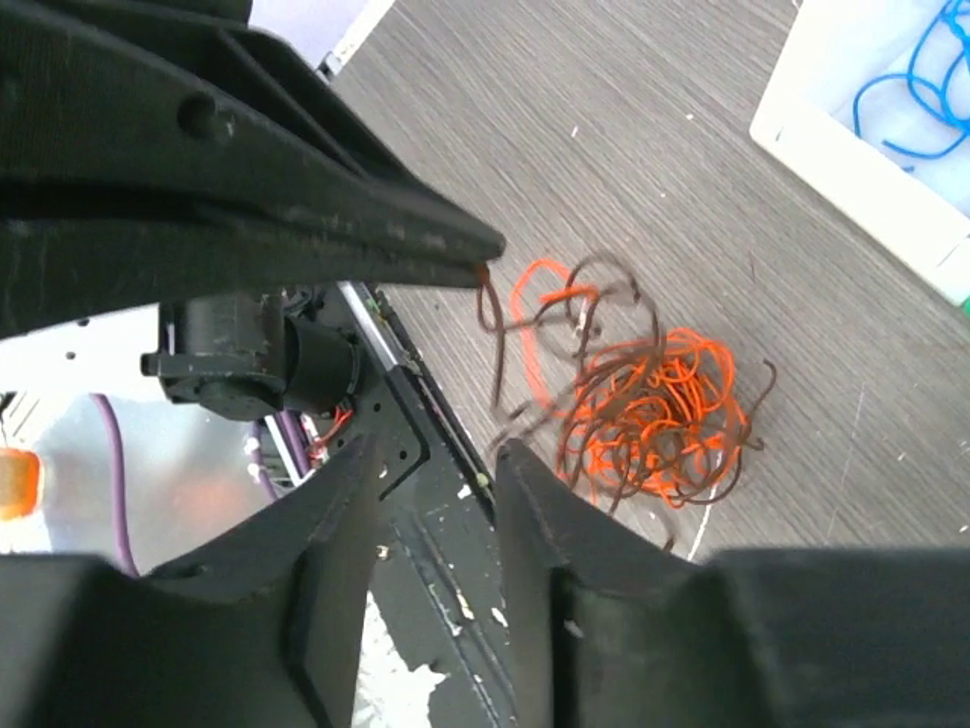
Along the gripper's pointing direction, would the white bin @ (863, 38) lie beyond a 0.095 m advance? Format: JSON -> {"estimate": true}
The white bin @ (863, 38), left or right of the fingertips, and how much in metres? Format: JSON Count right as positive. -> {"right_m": 0.183}
